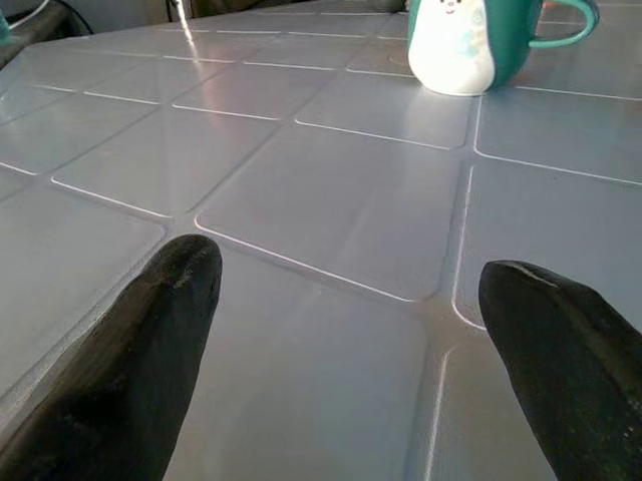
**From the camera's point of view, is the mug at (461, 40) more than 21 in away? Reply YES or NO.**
NO.

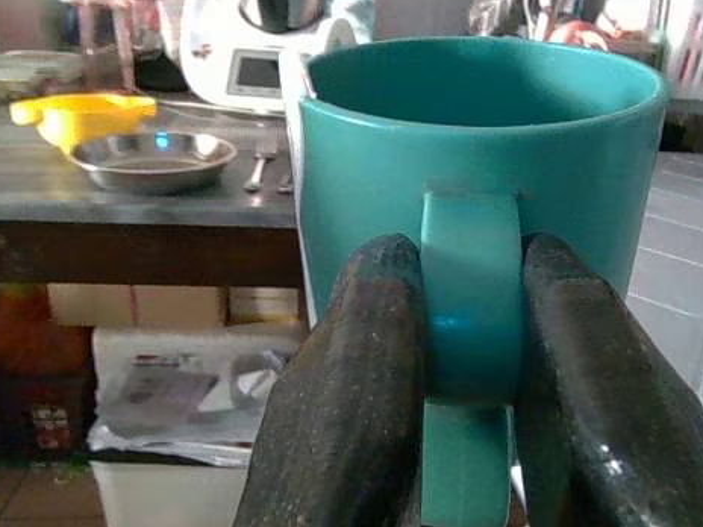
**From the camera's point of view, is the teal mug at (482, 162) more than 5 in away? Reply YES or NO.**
NO.

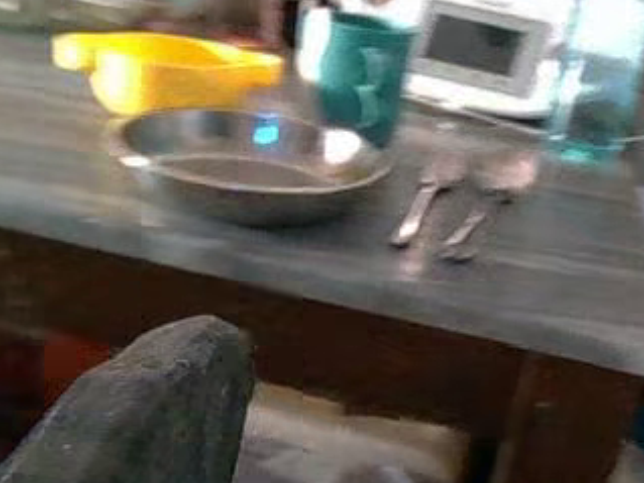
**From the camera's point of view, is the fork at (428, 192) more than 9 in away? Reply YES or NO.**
YES.

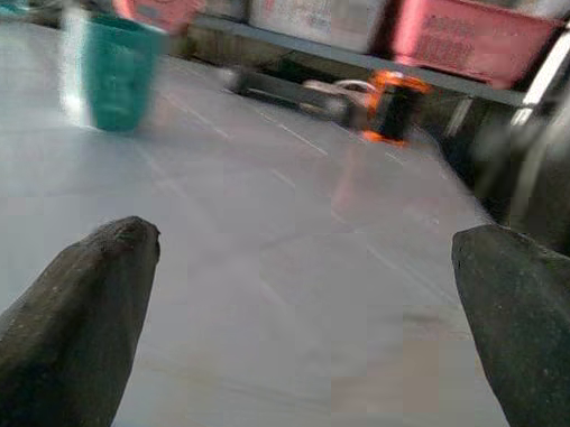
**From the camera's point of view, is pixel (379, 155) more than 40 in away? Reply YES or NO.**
NO.

